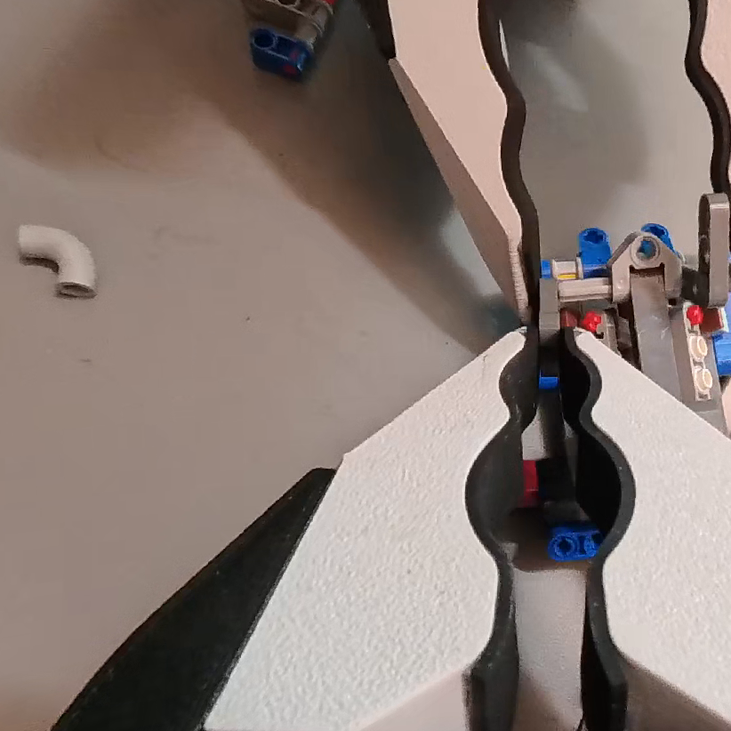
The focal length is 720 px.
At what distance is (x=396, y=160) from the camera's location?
20.8 cm

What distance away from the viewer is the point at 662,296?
0.495 feet

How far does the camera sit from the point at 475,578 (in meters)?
0.077

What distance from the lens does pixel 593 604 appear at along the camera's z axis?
7.1cm

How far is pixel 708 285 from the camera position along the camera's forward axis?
139mm
